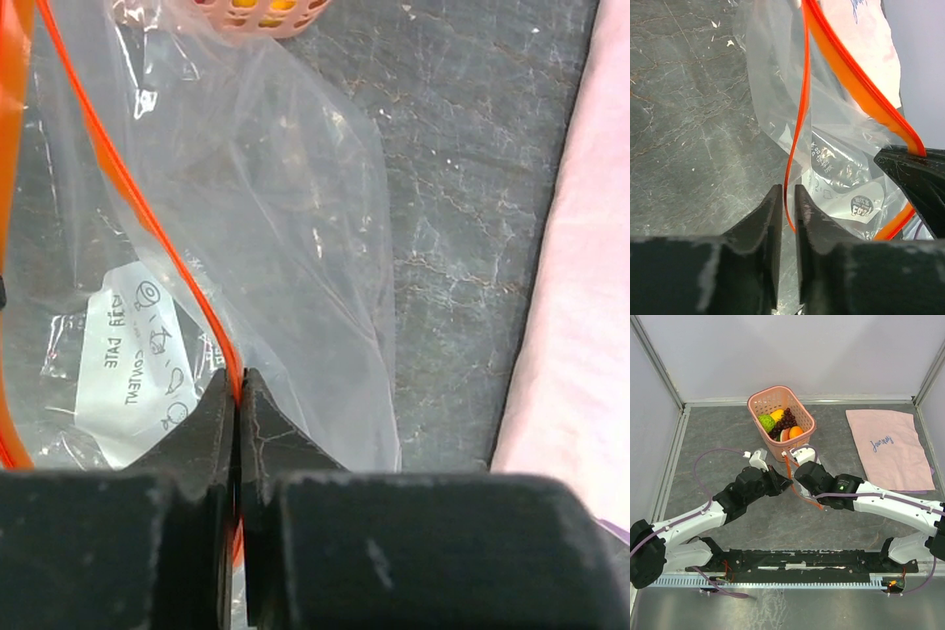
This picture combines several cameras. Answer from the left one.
> Could you tell me how far to the left or right the white printed label at pixel <120, 362> is from the fingers?
left: 7.0 centimetres
> How far ahead of the fingertips is the white printed label at pixel <120, 362>, measured along the gripper's pointing direction?
8.7 centimetres
